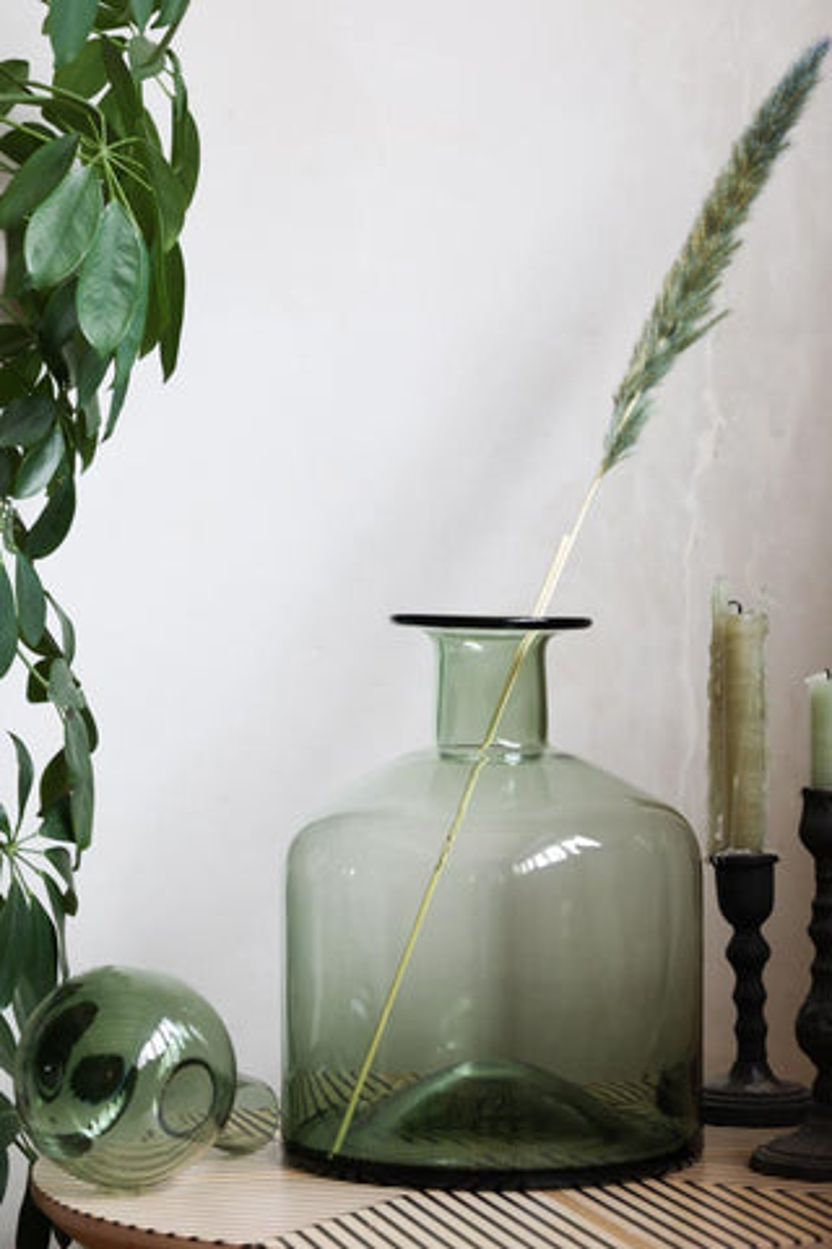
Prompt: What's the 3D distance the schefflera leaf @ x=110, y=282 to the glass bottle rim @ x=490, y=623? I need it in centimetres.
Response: 25cm.

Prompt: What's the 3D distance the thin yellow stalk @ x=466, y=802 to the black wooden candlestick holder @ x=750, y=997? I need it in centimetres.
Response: 21cm.

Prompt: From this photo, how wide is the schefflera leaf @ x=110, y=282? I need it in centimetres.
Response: 3cm.

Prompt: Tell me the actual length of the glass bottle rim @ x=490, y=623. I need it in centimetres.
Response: 10cm.

